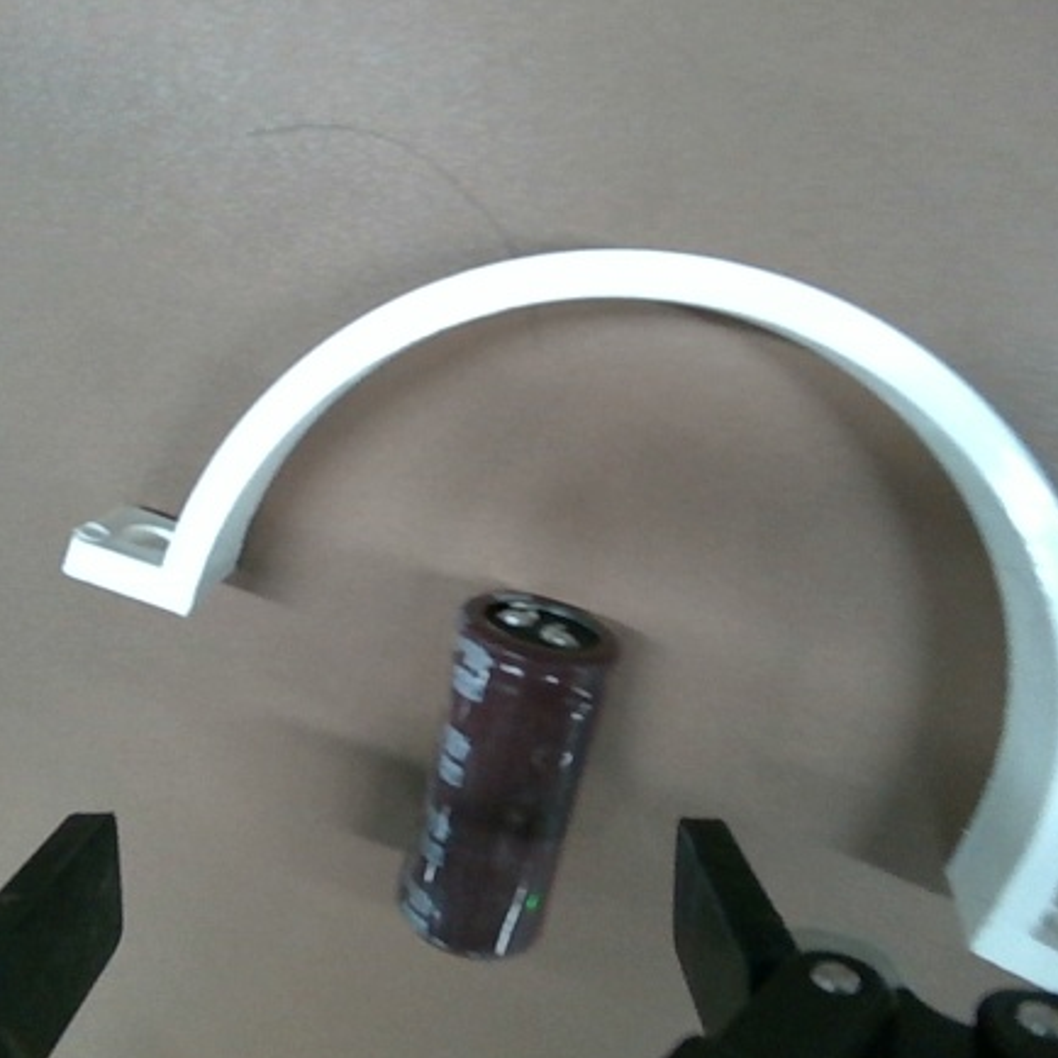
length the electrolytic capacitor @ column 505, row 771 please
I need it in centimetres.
approximately 6.7 cm
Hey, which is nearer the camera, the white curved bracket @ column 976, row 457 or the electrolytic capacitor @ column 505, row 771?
the white curved bracket
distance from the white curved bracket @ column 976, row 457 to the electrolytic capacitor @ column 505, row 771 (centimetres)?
approximately 9.1 cm
